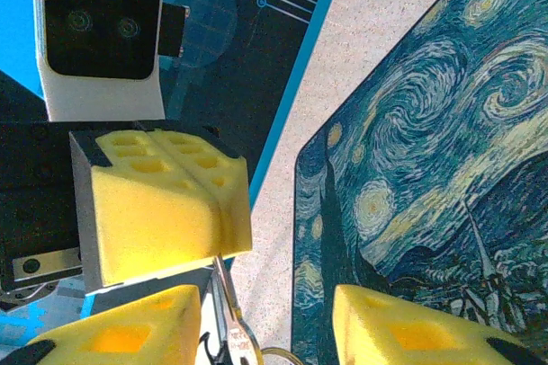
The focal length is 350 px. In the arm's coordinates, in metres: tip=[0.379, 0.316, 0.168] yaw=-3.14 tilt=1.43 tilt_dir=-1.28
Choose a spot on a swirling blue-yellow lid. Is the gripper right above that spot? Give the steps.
Swirling blue-yellow lid: at (422, 150)
Spot straight below the gripper: (464, 342)
Gap right in the picture ≈ 0.017 m, ignoring height (the point only appears left of the landing spot because of the viewpoint)
Gap up in the picture ≈ 0.076 m
Picture right, in the arm's axes = (cos(yaw), sin(yaw)) = (cos(-3.14), sin(-3.14)) = (-1.000, -0.002)
Picture up, in the arm's axes = (-sin(yaw), cos(yaw)) = (0.002, -1.000)
Move = gap right × picture right + gap up × picture up = 0.017 × (-1.000, -0.002) + 0.076 × (0.002, -1.000) = (-0.017, -0.076) m
New position = tip + move = (0.379, 0.316) + (-0.017, -0.076) = (0.362, 0.240) m
Distance to move = √((-0.017)² + (-0.076)²) = 0.078 m
Lined up (within 0.02 m)? 0.078 ≥ 0.02, so no
